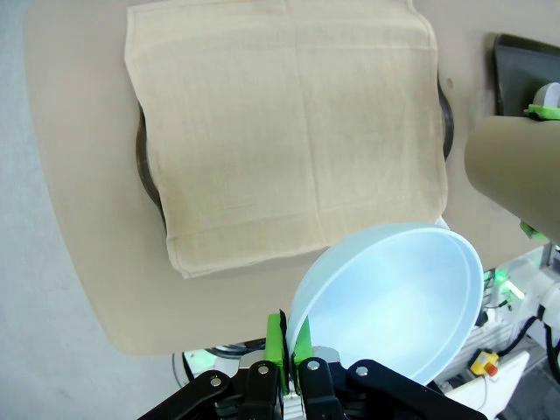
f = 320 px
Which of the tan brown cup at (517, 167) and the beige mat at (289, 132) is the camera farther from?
the beige mat
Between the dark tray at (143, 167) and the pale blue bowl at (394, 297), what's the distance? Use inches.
12.0 inches
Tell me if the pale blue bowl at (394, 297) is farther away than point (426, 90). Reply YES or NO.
NO
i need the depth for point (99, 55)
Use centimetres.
32.2 centimetres
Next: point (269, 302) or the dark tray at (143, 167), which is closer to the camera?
the dark tray at (143, 167)
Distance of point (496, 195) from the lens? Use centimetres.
20.3 centimetres
